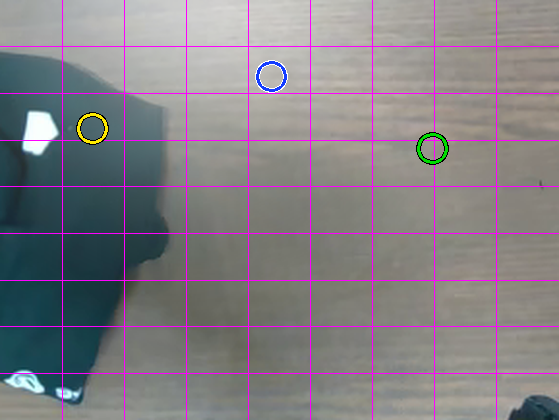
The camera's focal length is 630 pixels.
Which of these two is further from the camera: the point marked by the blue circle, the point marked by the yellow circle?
point marked by the blue circle

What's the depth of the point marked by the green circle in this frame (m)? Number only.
0.452

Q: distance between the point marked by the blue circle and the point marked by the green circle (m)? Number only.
0.127

